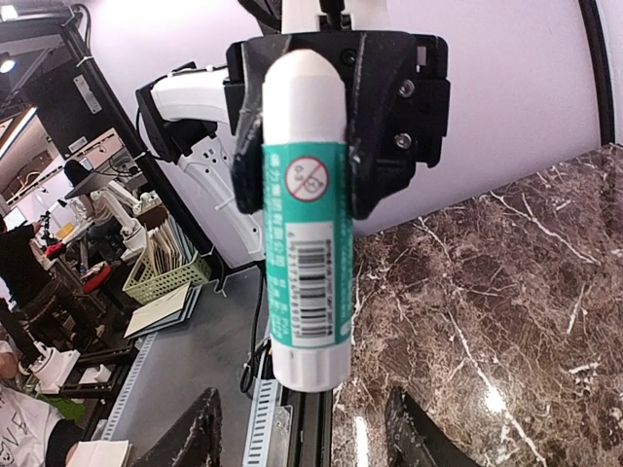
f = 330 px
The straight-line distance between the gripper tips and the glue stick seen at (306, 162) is 0.071 m.
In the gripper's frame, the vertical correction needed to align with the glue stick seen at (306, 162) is 0.070 m up.
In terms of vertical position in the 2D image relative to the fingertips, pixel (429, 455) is further down.
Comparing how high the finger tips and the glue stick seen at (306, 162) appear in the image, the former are lower.
